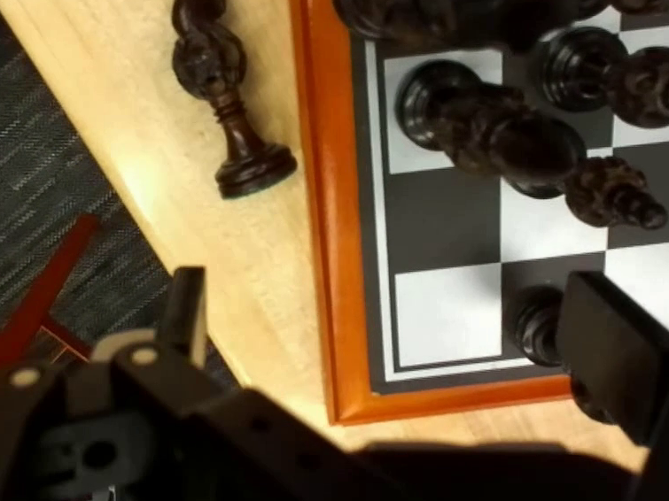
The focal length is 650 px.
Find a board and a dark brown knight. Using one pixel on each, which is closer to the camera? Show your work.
Board: at (330, 195), depth ~ 24.3 cm
Dark brown knight: at (213, 61), depth ~ 21.3 cm
Comparison: 21.3 < 24.3
Closer: dark brown knight
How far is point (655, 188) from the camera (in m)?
0.241
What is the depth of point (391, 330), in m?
0.263
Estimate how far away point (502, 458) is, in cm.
9.3
